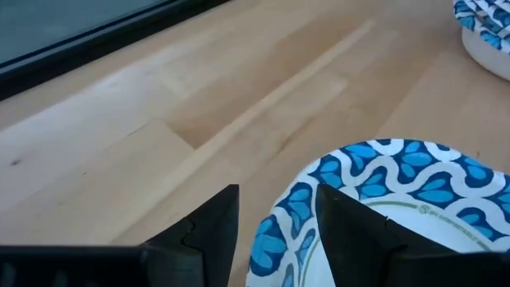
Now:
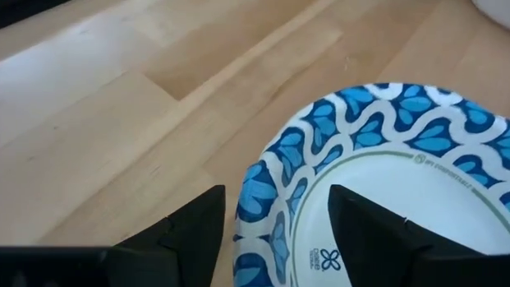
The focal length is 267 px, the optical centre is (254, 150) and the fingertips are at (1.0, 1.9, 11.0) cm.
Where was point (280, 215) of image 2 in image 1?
[289, 267]
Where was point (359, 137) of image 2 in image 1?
[364, 189]
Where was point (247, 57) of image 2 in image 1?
[258, 108]
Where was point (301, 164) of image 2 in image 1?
[309, 216]
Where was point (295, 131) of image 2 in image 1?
[303, 187]
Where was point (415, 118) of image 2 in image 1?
[416, 171]
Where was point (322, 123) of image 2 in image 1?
[328, 178]
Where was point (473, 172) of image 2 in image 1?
[477, 224]
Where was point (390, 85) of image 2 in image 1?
[392, 142]
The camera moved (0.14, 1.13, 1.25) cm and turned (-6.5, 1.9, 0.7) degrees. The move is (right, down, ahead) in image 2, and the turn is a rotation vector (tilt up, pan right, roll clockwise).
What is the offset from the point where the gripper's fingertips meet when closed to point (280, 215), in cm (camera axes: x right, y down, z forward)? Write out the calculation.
Match in image 1: (289, 267)
Lens distortion: small
Corrected for the turn = (289, 267) rotated by (6.5, -1.9, -0.7) degrees = (280, 232)
Shift in y = 232 - 215 = 17 px
Pixels from centre = 232 - 150 = 82 px
Depth = (focal length * move down - pixels from centre * move ahead) / shift = (267 * 1.13 - 82 * 1.25) / 17 = (301.71 - 102.5) / 17 = 199.21 / 17 = 11.7 cm
Right of the camera = (x - centre x) * depth / focal length = (280 - 254) * 11.7 / 267 = 1.1 cm
Down from the camera = (y - centre y) * depth / focal length = (215 - 150) * 11.7 / 267 = 2.8 cm
Offset = (right, down, depth) - fingertips = (1.1, 2.8, 11.7) - (1.0, 1.9, 11.0) = (0.1, 0.9, 0.7) cm
Between the fingers? maybe
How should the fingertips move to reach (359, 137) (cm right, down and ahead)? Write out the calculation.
Match in image 1: (364, 189)
Lens distortion: small
Corrected for the turn = (364, 189) rotated by (6.5, -1.9, -0.7) degrees = (353, 157)
Shift in y = 157 - 137 = 20 px
Pixels from centre = 157 - 150 = 7 px
Depth = (focal length * move down - pixels from centre * move ahead) / shift = (267 * 1.13 - 7 * 1.25) / 20 = (301.71 - 8.75) / 20 = 292.96 / 20 = 14.6 cm
Right of the camera = (x - centre x) * depth / focal length = (359 - 254) * 14.6 / 267 = 5.7 cm
Down from the camera = (y - centre y) * depth / focal length = (137 - 150) * 14.6 / 267 = -0.7 cm
Offset = (right, down, depth) - fingertips = (5.7, -0.7, 14.6) - (1.0, 1.9, 11.0) = (4.7, -2.6, 3.6) cm
Between the fingers? no
